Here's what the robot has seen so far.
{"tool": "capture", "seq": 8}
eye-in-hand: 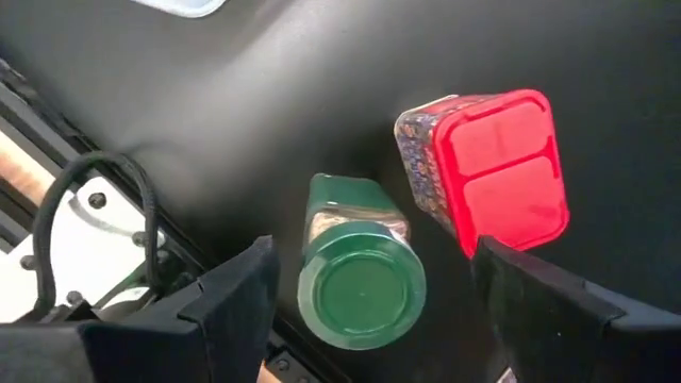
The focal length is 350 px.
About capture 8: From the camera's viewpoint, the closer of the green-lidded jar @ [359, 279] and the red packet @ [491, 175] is the green-lidded jar.
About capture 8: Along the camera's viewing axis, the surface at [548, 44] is 21 cm out.
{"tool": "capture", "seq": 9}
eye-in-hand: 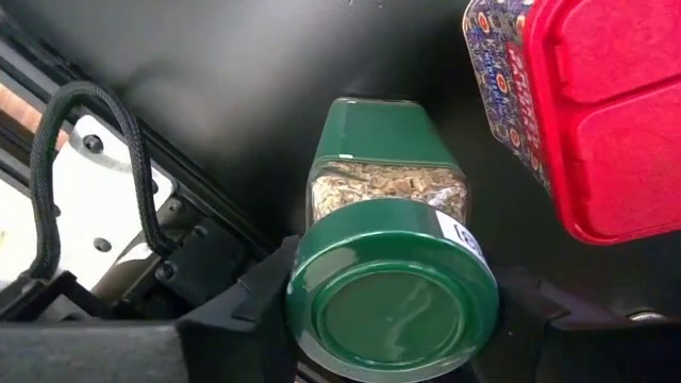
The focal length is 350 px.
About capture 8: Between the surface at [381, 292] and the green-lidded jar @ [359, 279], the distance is 1 cm.
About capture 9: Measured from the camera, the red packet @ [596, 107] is 8 cm away.
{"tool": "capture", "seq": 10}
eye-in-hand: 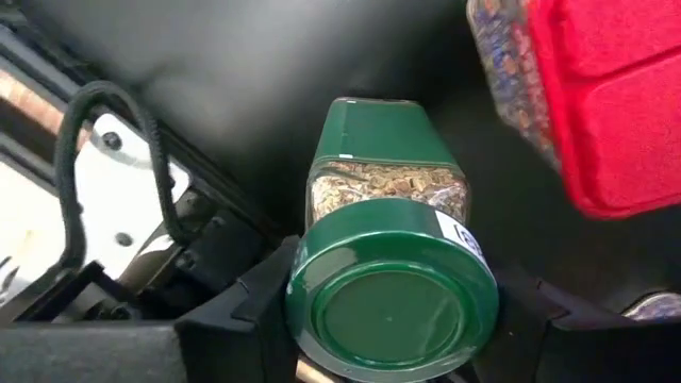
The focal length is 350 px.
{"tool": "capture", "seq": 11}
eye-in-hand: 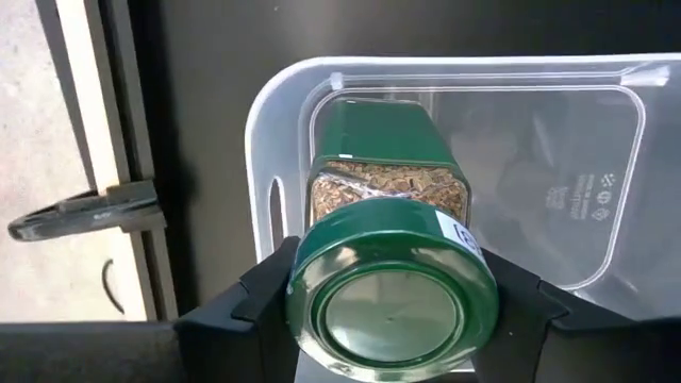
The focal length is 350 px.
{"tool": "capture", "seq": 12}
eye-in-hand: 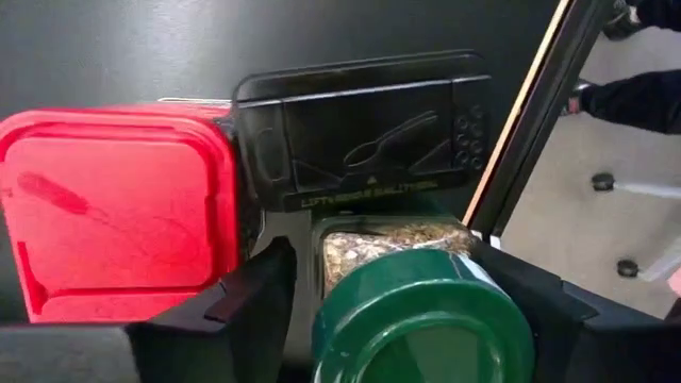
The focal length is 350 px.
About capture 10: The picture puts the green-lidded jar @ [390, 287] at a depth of 7 cm.
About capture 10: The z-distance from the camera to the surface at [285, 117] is 18 cm.
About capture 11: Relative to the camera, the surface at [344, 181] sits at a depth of 9 cm.
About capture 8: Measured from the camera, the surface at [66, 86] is 19 cm away.
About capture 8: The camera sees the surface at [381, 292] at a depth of 11 cm.
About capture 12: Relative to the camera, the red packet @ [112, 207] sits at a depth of 7 cm.
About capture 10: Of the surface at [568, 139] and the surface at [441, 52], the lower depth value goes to the surface at [568, 139].
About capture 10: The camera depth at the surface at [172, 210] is 15 cm.
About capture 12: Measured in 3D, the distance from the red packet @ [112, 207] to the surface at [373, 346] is 6 cm.
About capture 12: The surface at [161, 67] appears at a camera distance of 14 cm.
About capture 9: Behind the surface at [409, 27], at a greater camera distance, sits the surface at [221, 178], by 4 cm.
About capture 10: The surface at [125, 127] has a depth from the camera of 16 cm.
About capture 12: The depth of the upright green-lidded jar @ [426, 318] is 6 cm.
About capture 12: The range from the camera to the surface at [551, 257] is 120 cm.
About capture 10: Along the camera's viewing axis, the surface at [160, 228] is 19 cm out.
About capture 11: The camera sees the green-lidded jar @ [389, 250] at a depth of 7 cm.
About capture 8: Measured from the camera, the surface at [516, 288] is 8 cm away.
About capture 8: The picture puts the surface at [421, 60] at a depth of 21 cm.
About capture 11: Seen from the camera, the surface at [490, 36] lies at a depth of 17 cm.
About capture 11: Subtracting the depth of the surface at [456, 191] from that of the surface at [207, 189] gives 11 cm.
